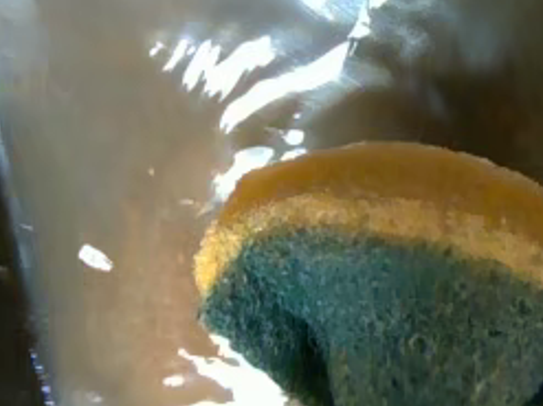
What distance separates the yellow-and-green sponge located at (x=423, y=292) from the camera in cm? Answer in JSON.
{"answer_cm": 7.4}

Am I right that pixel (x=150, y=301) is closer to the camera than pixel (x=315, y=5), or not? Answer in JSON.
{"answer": false}

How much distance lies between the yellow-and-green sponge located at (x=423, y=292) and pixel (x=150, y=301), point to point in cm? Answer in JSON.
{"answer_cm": 9.6}

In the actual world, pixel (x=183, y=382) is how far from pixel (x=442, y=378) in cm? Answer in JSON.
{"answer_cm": 10.0}

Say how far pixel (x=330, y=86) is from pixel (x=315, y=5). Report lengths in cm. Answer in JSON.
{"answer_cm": 1.6}

